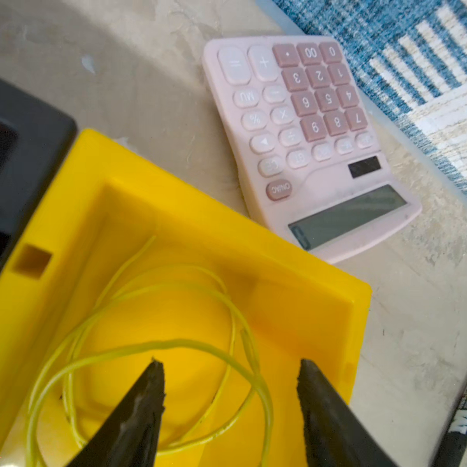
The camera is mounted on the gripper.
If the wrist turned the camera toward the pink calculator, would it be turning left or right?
right

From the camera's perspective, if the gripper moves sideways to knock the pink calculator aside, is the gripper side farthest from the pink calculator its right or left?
left

